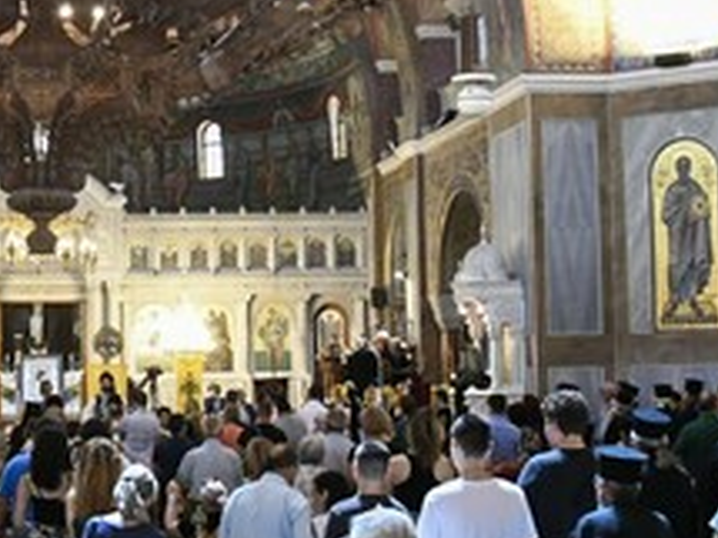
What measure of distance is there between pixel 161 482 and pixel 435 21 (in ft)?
55.1

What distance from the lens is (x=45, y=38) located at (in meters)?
14.1

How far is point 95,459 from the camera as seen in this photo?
7.88 m

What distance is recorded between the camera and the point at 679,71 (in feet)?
71.6

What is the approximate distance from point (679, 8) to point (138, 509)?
15.8m

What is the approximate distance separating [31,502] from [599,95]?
577 inches

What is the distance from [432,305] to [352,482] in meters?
20.4

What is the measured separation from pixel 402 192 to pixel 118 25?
17913 mm

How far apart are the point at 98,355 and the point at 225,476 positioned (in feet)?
75.1

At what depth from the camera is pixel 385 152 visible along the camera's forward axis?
32.2 metres

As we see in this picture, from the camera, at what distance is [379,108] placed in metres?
32.5

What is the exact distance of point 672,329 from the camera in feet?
71.1

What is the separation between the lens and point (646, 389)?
72.5 ft

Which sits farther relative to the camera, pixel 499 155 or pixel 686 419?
pixel 499 155

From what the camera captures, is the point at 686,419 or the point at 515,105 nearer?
the point at 686,419

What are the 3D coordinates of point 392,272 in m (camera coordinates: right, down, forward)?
(0.59, 0.06, 32.28)

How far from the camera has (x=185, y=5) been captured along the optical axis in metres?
13.5

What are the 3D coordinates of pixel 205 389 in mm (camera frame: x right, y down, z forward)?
(-3037, 2386, 34158)

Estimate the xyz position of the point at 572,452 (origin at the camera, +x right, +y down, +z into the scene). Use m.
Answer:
(1.02, 0.89, 8.61)

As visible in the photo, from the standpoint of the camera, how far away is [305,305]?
35655 millimetres
